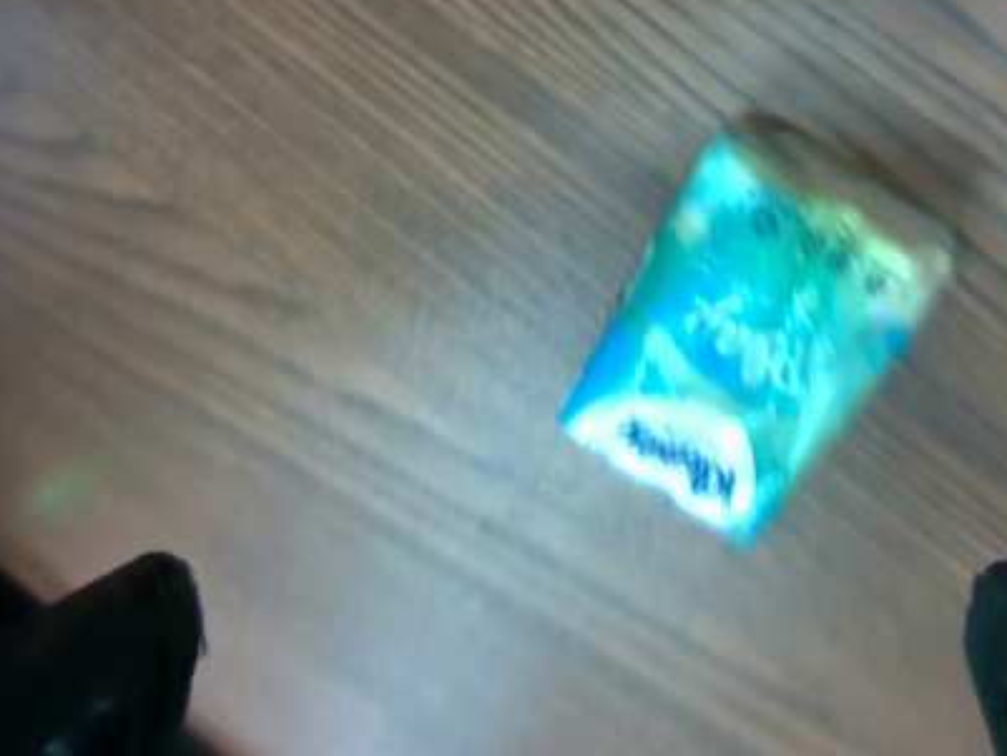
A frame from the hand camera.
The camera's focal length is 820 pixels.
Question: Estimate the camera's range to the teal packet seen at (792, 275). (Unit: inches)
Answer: From the viewpoint of this photo, the teal packet seen at (792, 275) is 5.7 in away.

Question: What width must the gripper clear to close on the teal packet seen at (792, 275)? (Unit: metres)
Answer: From the image, the width of the teal packet seen at (792, 275) is estimated at 0.048 m.

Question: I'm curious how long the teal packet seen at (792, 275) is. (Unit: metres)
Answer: In real life, the teal packet seen at (792, 275) is about 0.074 m long.

